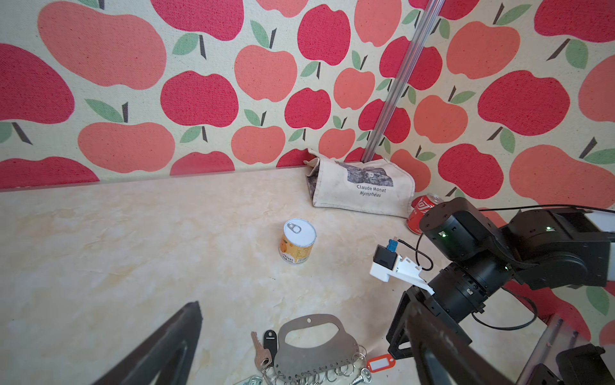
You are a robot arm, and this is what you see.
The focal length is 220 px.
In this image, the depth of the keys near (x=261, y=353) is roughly 33.9 cm.
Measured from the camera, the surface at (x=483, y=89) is 64.2 cm away.
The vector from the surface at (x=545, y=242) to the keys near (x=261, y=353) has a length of 40.2 cm.
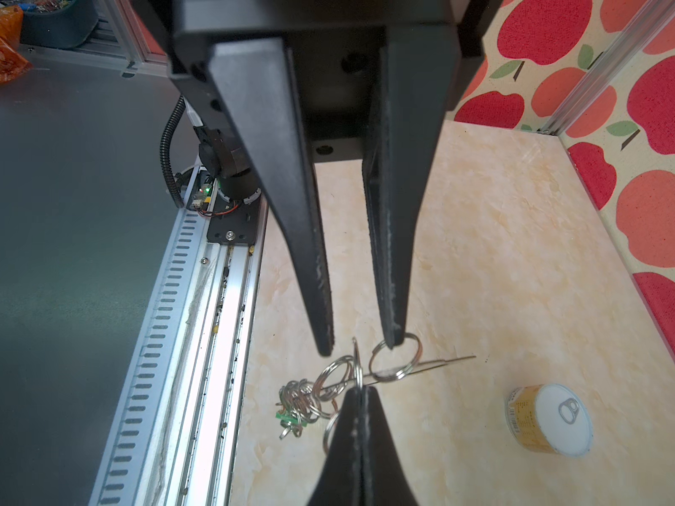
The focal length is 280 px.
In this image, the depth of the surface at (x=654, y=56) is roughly 50.8 cm.
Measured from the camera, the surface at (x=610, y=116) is 59.2 cm away.
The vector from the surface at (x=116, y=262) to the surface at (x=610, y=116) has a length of 100.1 cm.
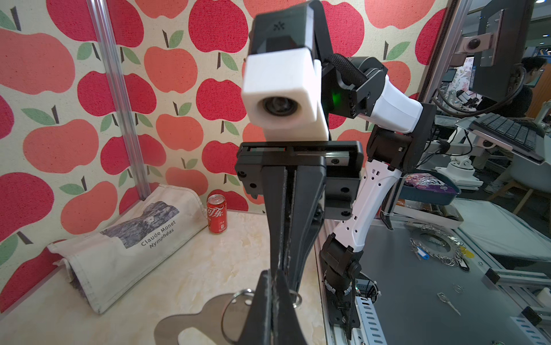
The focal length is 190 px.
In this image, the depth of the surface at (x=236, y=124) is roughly 70.3 cm.
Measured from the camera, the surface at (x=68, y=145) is 56.5 cm away.
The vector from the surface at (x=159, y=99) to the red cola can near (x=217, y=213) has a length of 44.2 cm.
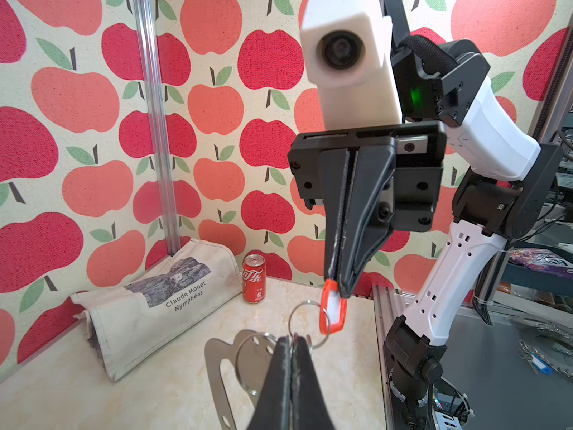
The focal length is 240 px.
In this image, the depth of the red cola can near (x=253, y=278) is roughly 64.1 cm.
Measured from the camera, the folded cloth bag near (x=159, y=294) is 57.8 cm away.
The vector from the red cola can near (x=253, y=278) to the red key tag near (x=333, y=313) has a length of 55.2 cm.
